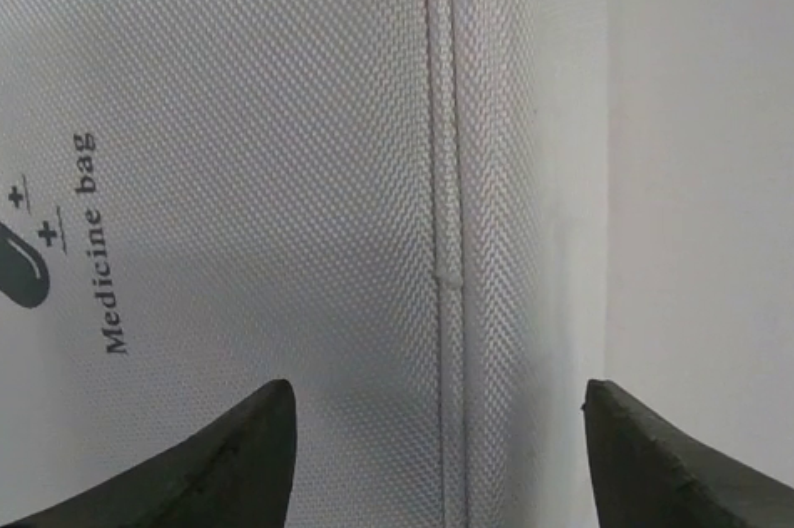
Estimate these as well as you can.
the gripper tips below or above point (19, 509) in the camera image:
above
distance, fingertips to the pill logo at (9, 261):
123 mm
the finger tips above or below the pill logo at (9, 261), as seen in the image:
below
